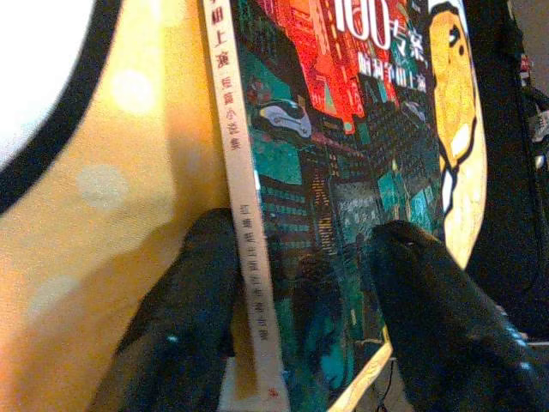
Q1. Quick one: depth of the surface at <402, 63>? Tell me briefly.
A1. Around 17.1 centimetres.

Q2. The surface at <185, 346> vs the surface at <226, 48>: is the first one farther from the camera? (Y/N)
A2. N

Q3. Between the surface at <402, 63> and the surface at <54, 263>, what's the distance? Tell me briefly.
A3. Estimated: 16.8 centimetres.

Q4. Is it more than 20 centimetres from the camera to the surface at <23, 201>? (Y/N)
A4. N

Q5. How far is the surface at <226, 48> away from the surface at <185, 346>? Tell me briefly.
A5. 7.2 centimetres or so.

Q6. At what distance from the camera does the surface at <363, 129> appear? Tell me briefly.
A6. 13.6 centimetres.

Q7. At what distance from the camera does the surface at <54, 263> appear? Tell me briefly.
A7. 7.4 centimetres, roughly.

Q8. Quick one: depth of the surface at <354, 266>? Tell me briefly.
A8. Roughly 12.4 centimetres from the viewpoint.

